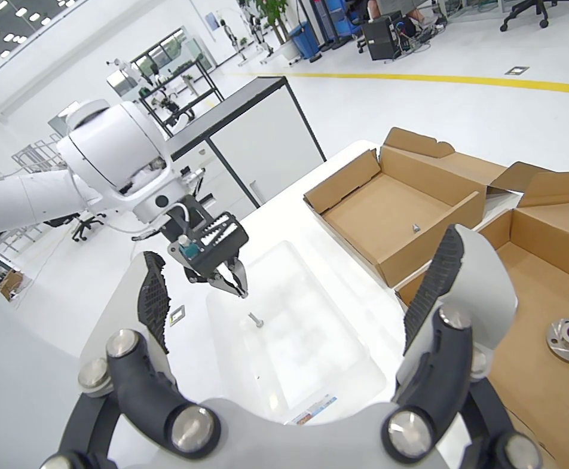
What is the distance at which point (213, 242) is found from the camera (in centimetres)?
30.2

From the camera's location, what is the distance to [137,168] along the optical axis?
1.146 feet

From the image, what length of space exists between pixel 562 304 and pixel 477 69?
2726 millimetres

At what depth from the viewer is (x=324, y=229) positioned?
676 mm

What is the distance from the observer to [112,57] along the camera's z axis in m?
4.893

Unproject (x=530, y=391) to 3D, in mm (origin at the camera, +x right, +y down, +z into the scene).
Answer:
(278, 179, 290)

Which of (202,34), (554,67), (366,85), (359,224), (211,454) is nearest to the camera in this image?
(211,454)

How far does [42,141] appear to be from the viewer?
16.987 ft

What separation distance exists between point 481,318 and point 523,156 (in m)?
1.861

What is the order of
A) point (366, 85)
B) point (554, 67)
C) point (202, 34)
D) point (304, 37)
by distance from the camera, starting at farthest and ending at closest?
1. point (202, 34)
2. point (304, 37)
3. point (366, 85)
4. point (554, 67)

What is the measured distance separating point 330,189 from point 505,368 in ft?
1.647

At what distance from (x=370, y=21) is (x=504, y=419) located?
4240 mm

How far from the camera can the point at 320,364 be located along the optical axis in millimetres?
455

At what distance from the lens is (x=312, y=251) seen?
65.1cm

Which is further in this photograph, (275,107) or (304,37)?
(304,37)

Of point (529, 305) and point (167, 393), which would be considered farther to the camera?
point (529, 305)

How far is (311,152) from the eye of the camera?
4.040ft

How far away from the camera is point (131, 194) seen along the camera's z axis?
35.5 centimetres

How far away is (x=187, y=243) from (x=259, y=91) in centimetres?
94.7

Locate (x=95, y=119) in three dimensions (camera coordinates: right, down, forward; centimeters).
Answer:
(-21.3, -12.8, 32.6)

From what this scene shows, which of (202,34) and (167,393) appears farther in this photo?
(202,34)

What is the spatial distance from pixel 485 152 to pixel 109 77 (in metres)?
5.902

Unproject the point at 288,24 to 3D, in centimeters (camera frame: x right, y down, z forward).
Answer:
(2.3, -343.0, 455.5)
